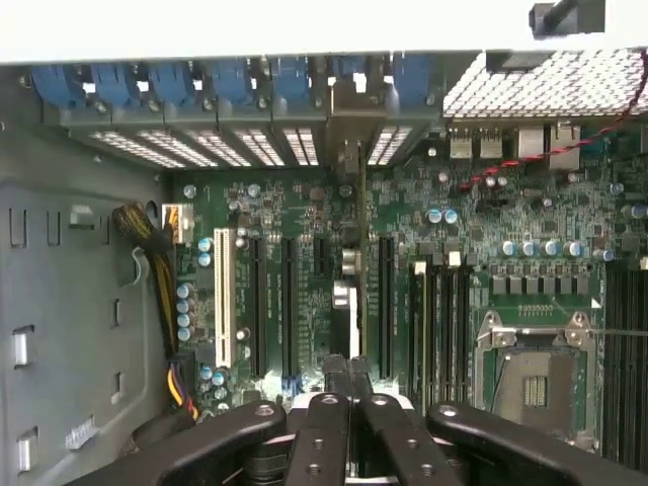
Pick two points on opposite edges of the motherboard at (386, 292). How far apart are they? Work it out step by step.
Actual span ≈ 27.8 cm
Endpoints: (178, 292), (620, 292)
Span in pixels = 620 − 178 = 442 px
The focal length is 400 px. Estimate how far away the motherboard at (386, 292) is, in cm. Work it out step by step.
Depth = focal length × actual span / span in pixels = 400 × 27.8 / 442 = 25.2 cm
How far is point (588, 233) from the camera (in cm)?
25.0
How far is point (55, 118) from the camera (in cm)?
14.9
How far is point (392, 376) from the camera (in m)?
0.254
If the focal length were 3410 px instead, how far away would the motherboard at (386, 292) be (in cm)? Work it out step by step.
Depth = focal length × actual span / span in pixels = 3410 × 27.8 / 442 = 214.5 cm
